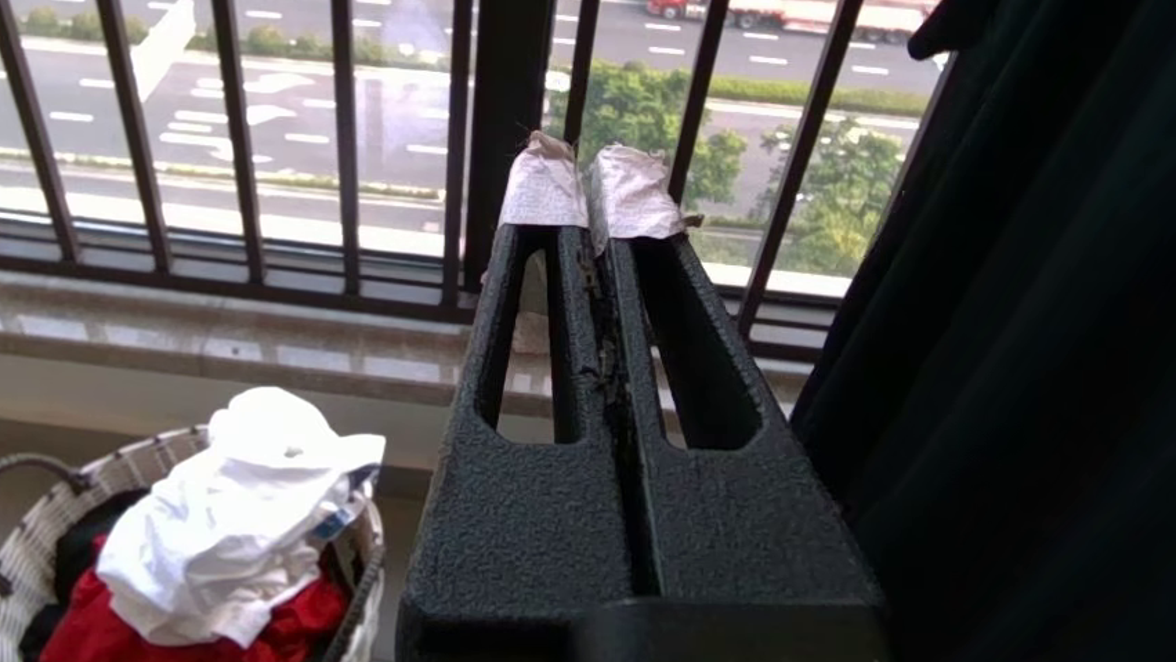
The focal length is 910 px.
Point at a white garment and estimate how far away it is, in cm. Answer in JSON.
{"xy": [212, 545], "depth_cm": 78.5}
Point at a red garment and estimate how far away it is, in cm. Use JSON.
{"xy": [96, 646], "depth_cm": 82.7}
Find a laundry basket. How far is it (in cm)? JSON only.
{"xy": [15, 577], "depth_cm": 89.5}
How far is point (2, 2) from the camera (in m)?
0.985
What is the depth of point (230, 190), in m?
1.184
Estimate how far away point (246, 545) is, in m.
0.799
